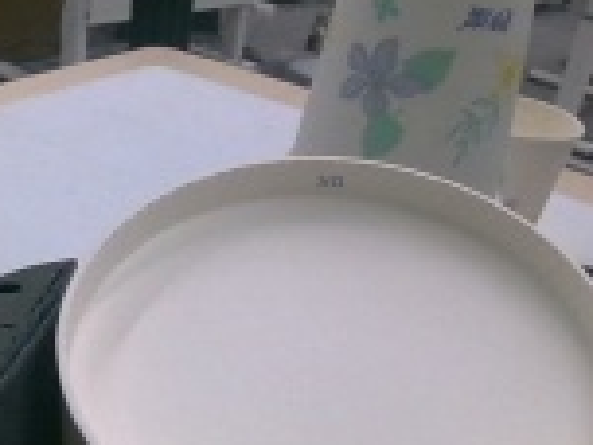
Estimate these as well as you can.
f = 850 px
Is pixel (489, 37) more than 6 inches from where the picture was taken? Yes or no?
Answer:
yes
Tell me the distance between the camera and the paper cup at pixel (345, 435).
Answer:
Estimated at 3 inches.
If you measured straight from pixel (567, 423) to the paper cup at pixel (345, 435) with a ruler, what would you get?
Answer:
It's about 1 inch.
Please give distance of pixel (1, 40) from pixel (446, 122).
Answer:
It's about 102 inches.
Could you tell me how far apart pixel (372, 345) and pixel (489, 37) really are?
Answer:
About 7 inches apart.
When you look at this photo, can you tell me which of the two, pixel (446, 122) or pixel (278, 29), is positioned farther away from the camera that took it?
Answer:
Pixel (278, 29) is further away.
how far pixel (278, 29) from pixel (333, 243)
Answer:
Straight line: 141 inches.
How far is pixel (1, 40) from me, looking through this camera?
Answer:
Somewhere near 102 inches.
